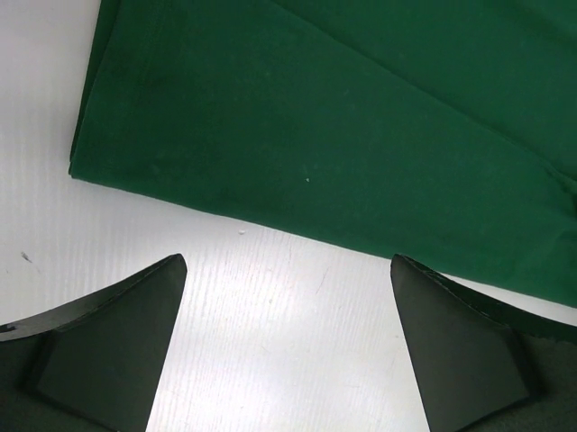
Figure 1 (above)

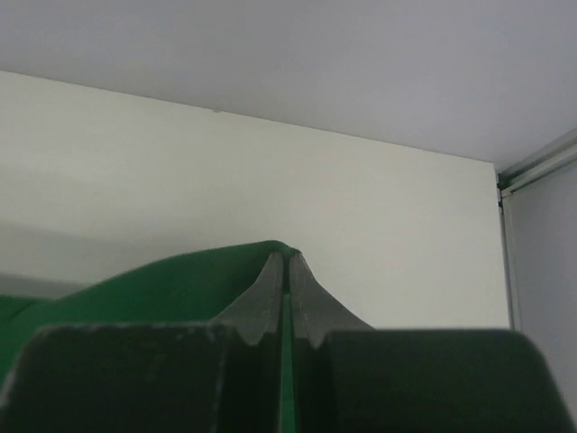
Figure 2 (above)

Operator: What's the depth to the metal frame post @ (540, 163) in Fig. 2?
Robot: 48.4 centimeters
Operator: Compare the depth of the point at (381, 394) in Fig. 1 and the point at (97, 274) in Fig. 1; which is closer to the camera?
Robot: The point at (97, 274) in Fig. 1
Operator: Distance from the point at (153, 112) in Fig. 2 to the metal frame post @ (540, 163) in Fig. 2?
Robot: 52.6 centimeters
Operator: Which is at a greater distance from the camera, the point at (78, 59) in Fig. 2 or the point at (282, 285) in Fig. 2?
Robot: The point at (78, 59) in Fig. 2
